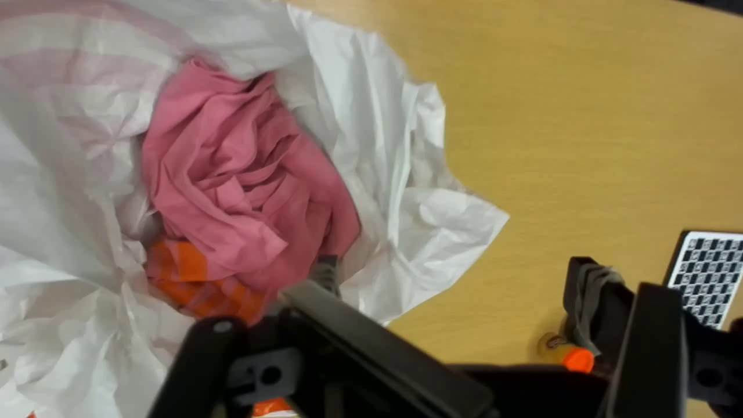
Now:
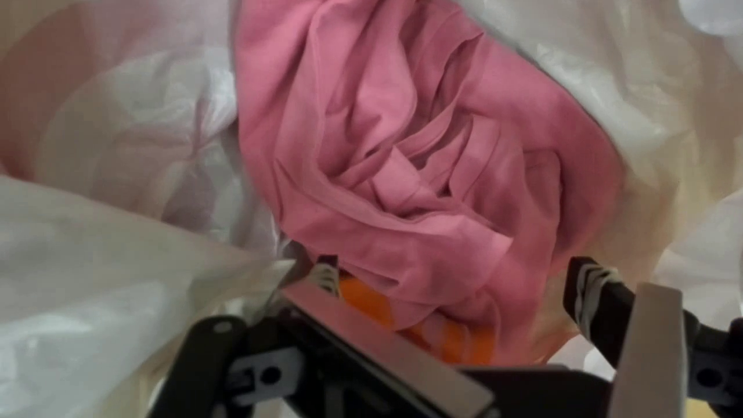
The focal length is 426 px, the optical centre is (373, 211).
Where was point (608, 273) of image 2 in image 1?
on the gripper
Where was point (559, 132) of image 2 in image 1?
[332, 196]
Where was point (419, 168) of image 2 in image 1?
[245, 191]
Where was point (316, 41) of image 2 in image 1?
[207, 110]
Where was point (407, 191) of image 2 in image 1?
[234, 201]
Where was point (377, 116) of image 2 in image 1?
[230, 157]
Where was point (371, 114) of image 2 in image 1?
[227, 155]
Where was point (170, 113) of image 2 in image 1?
[107, 117]
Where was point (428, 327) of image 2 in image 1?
[226, 284]
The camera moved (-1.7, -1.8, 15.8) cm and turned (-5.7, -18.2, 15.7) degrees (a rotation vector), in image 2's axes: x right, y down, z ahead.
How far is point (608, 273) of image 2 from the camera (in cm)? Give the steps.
Match in image 1: it moves with the camera, so can't triangulate
Estimated depth ≈ 14.3 cm
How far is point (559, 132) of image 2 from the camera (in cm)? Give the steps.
Match in image 1: (332, 196)
Lens distortion: small
Without the rotation = (332, 196) rotated by (5.7, 18.2, -15.7) degrees = (459, 146)
Parallax in x = 459 − 559 = -100 px
Pixels from centre = 459 − 373 = 86 px
Depth = (focal length × move right − pixels from centre × move ahead) / parallax = (426 × (-1.7) − 86 × 15.8) / (-100) = (-724.2 − 1358.8) / (-100) = -2083 / (-100) = 20.8 cm
